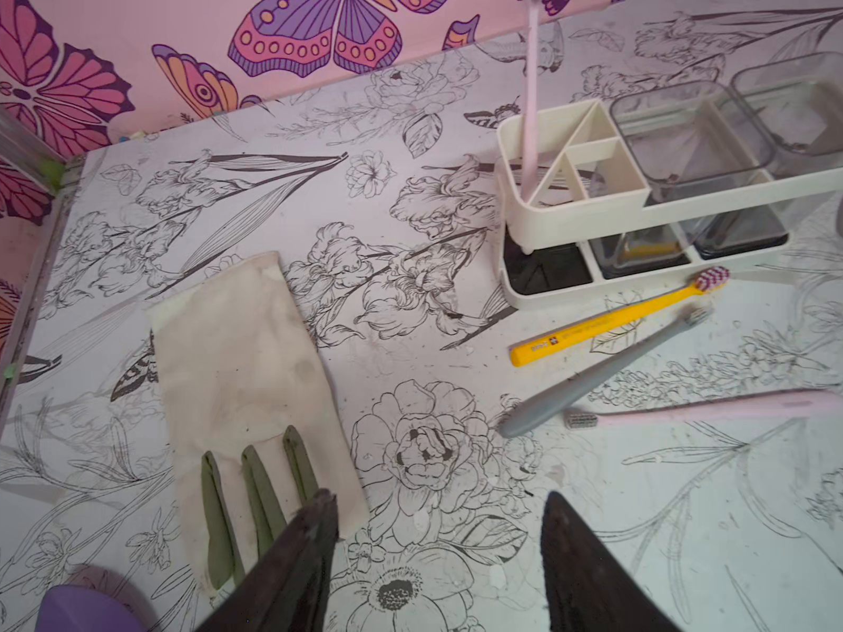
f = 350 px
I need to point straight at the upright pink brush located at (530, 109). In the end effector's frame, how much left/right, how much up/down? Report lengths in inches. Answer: It's 2.3 inches right and 3.6 inches up.
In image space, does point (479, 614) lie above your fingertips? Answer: No.
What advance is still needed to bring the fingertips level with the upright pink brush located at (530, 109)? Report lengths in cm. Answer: Looks like 19.3 centimetres.
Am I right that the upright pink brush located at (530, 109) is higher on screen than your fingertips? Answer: Yes.
